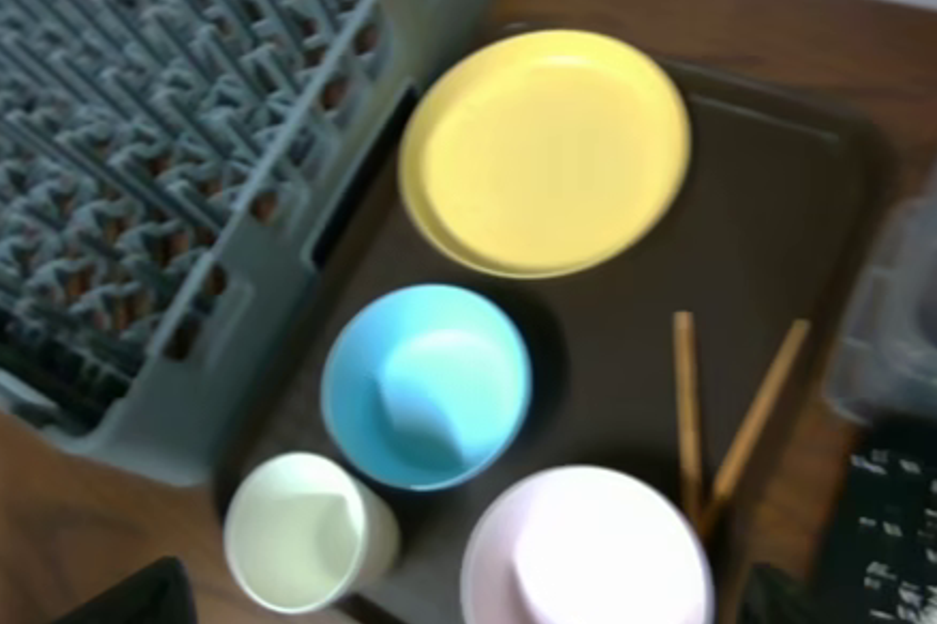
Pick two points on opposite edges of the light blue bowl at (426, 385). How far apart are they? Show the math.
Actual span ≈ 11.7 cm
Edges: (356, 317), (495, 456)
Span in the image = √((495 − 356)² + (456 − 317)²) = 197 px
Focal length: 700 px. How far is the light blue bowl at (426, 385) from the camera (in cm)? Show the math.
Distance = focal length × actual span ÷ span in the image = 700 × 11.7 ÷ 197 = 41.6 cm
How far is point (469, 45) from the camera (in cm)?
51.4
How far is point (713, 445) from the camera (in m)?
0.389
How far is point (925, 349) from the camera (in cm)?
28.8
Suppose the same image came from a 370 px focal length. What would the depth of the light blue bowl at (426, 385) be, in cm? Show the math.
Distance = focal length × actual span ÷ span in the image = 370 × 11.7 ÷ 197 = 22.0 cm
